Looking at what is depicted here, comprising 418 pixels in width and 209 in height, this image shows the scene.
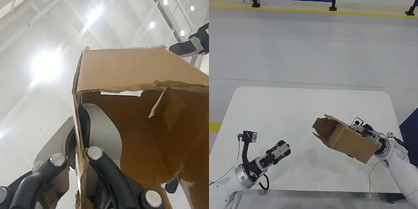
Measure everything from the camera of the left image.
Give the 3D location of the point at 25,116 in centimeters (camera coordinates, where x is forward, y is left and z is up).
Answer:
(376.5, 192.9, -27.6)

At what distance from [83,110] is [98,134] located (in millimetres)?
24

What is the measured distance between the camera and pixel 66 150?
0.092m

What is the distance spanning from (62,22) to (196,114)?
4816 millimetres

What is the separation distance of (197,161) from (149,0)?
21.201ft

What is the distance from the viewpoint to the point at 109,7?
487.1 centimetres

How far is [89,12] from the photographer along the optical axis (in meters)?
4.572

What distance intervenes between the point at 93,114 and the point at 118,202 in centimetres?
5.5

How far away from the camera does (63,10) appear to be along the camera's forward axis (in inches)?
168.45

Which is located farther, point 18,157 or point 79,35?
point 79,35

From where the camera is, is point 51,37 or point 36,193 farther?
point 51,37

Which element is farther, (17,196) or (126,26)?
(126,26)

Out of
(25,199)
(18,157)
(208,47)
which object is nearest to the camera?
(25,199)

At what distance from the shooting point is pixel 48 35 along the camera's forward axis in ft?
13.379

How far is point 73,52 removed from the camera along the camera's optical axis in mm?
4318

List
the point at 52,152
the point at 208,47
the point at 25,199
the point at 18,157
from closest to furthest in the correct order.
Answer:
the point at 25,199 → the point at 52,152 → the point at 208,47 → the point at 18,157

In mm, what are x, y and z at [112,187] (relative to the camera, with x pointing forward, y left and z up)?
(69, -5, -36)

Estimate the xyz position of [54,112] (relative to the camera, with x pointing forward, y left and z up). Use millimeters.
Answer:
(4056, 1229, -202)

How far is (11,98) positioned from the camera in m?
3.640

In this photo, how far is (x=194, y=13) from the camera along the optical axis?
6.159 meters

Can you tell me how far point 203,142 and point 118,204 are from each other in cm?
9.6

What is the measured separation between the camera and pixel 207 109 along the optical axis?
127 mm

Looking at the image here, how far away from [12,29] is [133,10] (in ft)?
11.851
